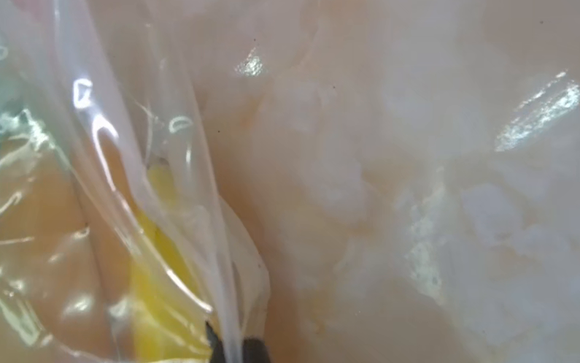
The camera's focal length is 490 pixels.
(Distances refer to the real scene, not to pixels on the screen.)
The segment joining point (x=260, y=56) and point (x=302, y=247) has a length of 2.7 in.
Looking through the camera, point (x=377, y=200) is about 6.8 in away.
Along the camera's viewing axis, point (x=302, y=247) is 7.6 in out.
The distance of point (x=377, y=200) from point (x=546, y=308) is about 2.1 in.
From where the picture was taken, point (x=546, y=308) is about 6.1 in away.
Of the two, point (x=260, y=56) and point (x=494, y=29), the farther is point (x=260, y=56).
The depth of point (x=522, y=202) is 6.0 in.
